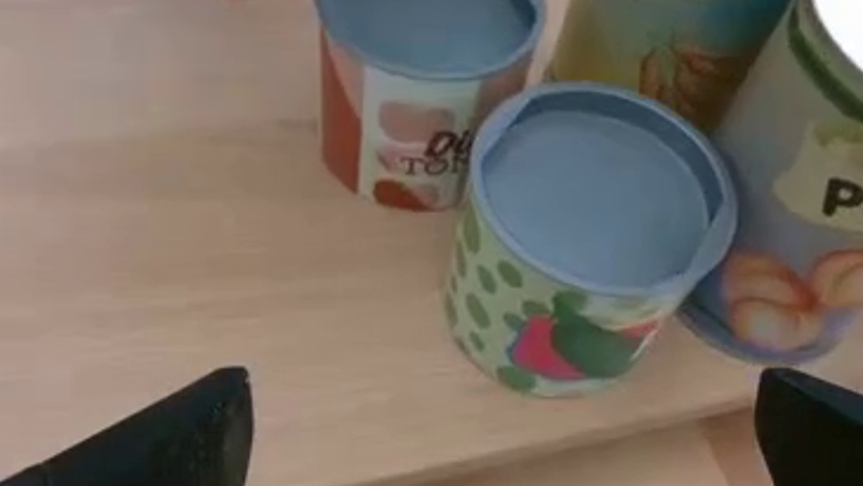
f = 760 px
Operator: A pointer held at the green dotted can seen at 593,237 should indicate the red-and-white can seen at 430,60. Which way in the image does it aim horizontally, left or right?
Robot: left
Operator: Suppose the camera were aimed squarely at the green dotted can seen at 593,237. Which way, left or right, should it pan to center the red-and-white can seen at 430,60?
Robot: left
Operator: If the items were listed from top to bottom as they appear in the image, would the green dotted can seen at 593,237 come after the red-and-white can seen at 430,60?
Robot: yes
